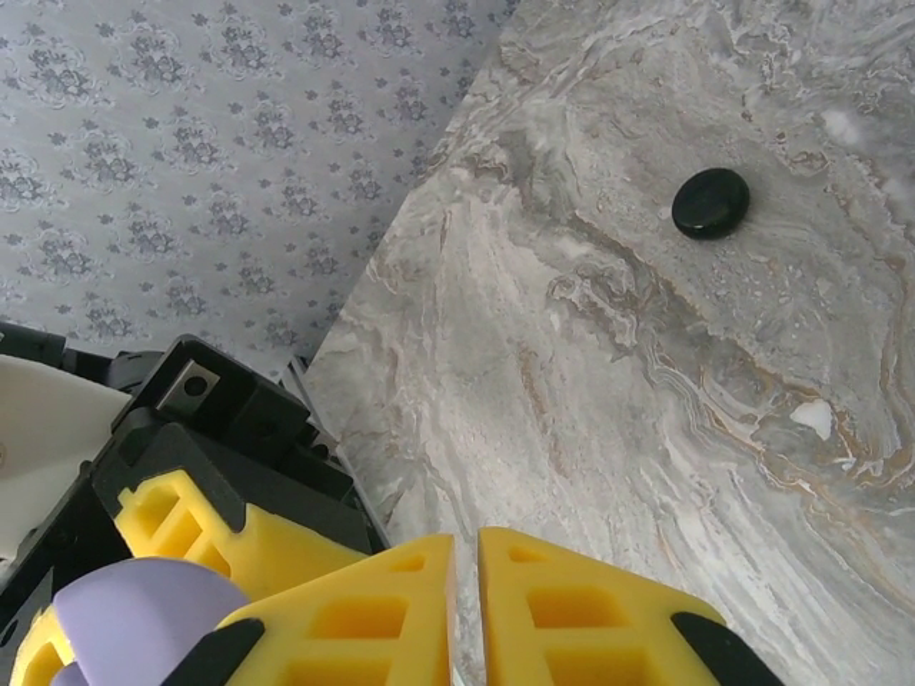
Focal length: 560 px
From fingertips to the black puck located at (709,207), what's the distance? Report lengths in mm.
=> 337 millimetres
